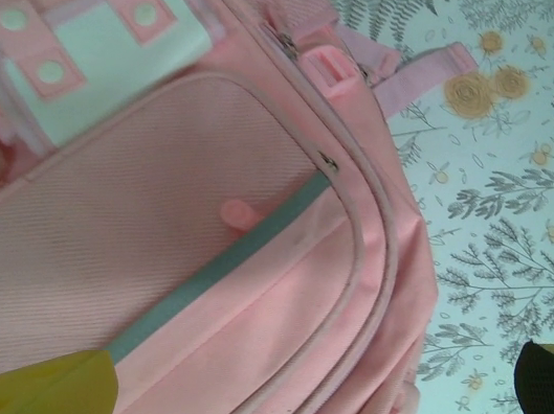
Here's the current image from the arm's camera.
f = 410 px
Input: If the hand sits mid-frame, which side of it, left or right, has less room to spare because of the pink buckle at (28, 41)? Answer in JSON.
Output: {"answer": "left"}
Input: Would you be wrong to say the pink buckle is in neither the centre nor the left of the picture? Answer in JSON.
Output: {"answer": "yes"}
